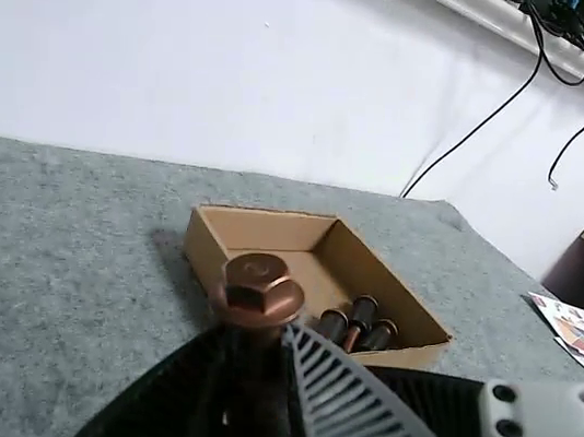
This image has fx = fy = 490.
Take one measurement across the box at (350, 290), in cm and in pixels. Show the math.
True size ~ 21.0 cm
Endpoints: (192, 217), (450, 337)
Size in the image = sqrt((450 - 192)**2 + (337 - 217)**2) = 285 px
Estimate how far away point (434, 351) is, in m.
0.354
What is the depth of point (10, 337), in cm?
26.0
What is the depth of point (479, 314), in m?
0.507
